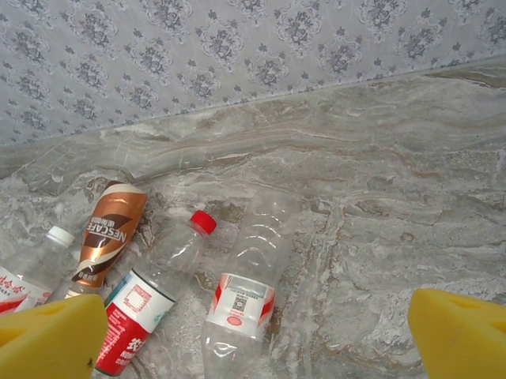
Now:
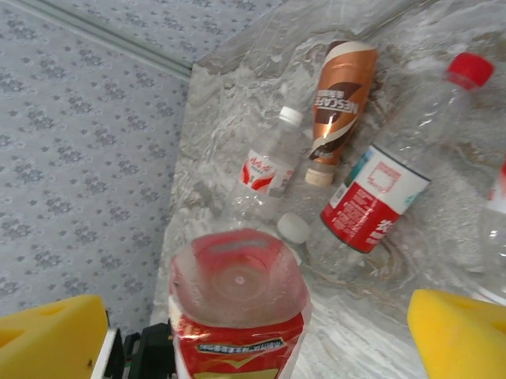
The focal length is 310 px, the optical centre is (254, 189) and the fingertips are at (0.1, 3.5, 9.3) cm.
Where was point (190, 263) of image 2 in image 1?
out of view
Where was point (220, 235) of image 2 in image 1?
out of view
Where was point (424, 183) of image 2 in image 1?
[170, 304]
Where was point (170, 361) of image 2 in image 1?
out of view
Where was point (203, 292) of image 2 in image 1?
out of view
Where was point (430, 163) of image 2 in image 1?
[176, 287]
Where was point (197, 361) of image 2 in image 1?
out of view
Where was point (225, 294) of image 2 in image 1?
out of view
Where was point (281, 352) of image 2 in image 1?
out of view
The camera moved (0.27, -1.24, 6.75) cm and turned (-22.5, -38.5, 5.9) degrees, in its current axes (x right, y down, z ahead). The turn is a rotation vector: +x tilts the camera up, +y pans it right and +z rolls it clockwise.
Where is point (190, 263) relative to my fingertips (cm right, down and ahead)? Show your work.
In image 1: out of view, so can't triangulate
Estimated depth ≈ 15.6 cm
Right of the camera = (x - centre x) × depth / focal length = (190 - 254) × 15.6 / 310 = -3.2 cm
Down from the camera = (y - centre y) × depth / focal length = (263 - 189) × 15.6 / 310 = 3.7 cm
Offset = (right, down, depth) - fingertips = (-3.2, 3.7, 15.6) - (0.1, 3.5, 9.3) = (-3.3, 0.2, 6.3) cm
If I closed now, would that point be between the fingertips? no
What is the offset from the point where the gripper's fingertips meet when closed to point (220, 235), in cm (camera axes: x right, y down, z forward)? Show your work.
In image 1: out of view, so can't triangulate
Estimated depth ≈ 17.9 cm
Right of the camera = (x - centre x) × depth / focal length = (220 - 254) × 17.9 / 310 = -2.0 cm
Down from the camera = (y - centre y) × depth / focal length = (235 - 189) × 17.9 / 310 = 2.7 cm
Offset = (right, down, depth) - fingertips = (-2.0, 2.7, 17.9) - (0.1, 3.5, 9.3) = (-2.1, -0.8, 8.6) cm
If I closed now, would that point be between the fingertips? no
